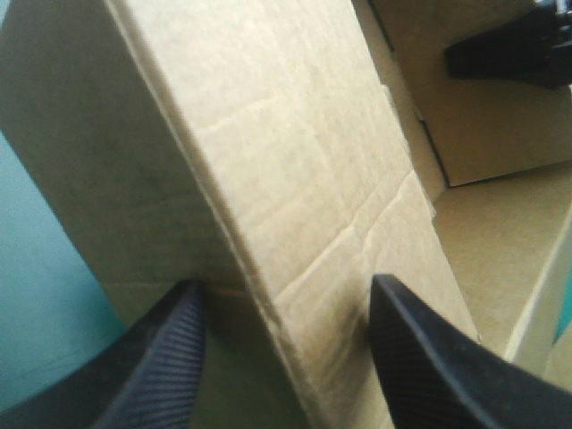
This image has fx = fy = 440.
which one closer to camera, the spot at 170,90 or the spot at 68,387? the spot at 68,387
Which is further into the scene, the spot at 220,271 or the spot at 33,243? the spot at 33,243
What distance separates the spot at 85,352 from the camera, in inches? 12.2in
Need the farther of the spot at 107,79 and the spot at 488,102 from the camera. the spot at 488,102
